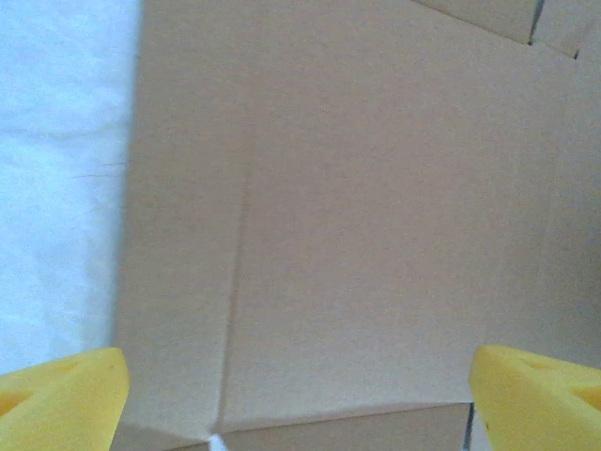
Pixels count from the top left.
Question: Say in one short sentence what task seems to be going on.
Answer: The open gripper is held over empty-looking cardboard, perhaps to pick up or place something, but the exact task isn't clear.

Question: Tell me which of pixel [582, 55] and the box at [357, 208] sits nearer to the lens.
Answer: box at [357, 208]

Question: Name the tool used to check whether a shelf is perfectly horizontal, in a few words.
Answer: A spirit level

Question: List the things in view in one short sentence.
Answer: A brown cardboard box, a pale wrinkled surface and two yellow gripper fingers are in view.

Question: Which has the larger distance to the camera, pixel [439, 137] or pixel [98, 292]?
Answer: pixel [439, 137]

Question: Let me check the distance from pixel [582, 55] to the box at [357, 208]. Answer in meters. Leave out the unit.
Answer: 0.168

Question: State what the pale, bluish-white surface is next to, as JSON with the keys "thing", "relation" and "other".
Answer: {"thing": "pale bluish-white surface", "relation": "next to", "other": "brown cardboard"}

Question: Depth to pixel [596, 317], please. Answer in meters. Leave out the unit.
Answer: 0.240

